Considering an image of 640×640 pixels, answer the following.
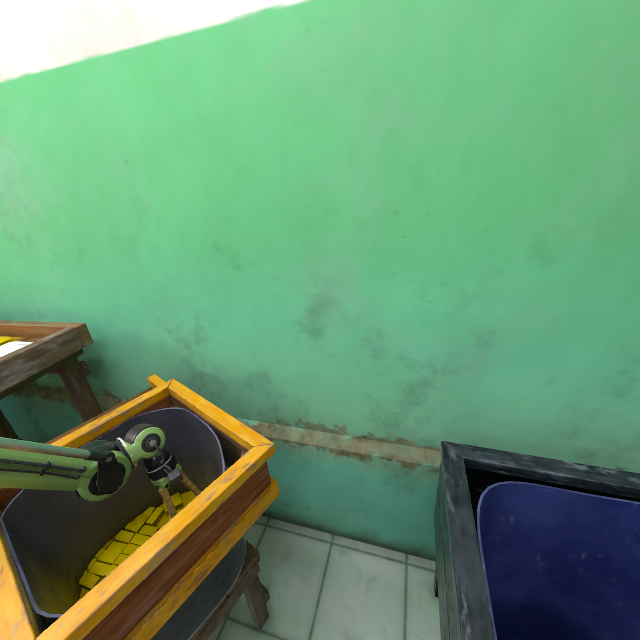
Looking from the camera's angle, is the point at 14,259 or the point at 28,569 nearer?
the point at 28,569

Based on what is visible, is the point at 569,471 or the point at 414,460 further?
the point at 414,460

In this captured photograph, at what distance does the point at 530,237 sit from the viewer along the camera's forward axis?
617 mm

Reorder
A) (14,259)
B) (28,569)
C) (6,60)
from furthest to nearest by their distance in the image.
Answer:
(14,259) > (6,60) > (28,569)

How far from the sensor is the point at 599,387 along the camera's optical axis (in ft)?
2.301

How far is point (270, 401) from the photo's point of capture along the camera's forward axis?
1.025 metres

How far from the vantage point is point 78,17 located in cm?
68.7

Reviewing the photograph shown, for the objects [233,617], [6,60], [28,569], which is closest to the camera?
[28,569]

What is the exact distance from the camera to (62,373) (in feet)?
3.522

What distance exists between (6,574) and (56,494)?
0.893 ft

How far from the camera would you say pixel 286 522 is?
1.243 meters

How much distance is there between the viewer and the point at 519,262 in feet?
2.104

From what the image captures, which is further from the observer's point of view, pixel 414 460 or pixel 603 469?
pixel 414 460

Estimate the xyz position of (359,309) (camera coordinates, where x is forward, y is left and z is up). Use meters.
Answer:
(0.791, -0.105, 0.028)

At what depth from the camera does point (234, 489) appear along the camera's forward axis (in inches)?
23.76

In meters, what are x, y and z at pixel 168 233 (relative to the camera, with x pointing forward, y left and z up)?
(0.860, 0.438, 0.250)

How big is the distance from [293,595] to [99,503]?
0.709 m

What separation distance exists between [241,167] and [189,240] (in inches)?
10.40

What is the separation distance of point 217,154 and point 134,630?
953 mm

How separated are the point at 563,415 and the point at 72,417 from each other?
189.4cm

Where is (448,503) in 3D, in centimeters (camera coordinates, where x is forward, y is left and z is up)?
(52.6, -22.7, -32.5)

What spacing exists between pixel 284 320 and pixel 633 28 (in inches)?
33.59

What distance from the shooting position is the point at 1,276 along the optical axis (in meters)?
1.154
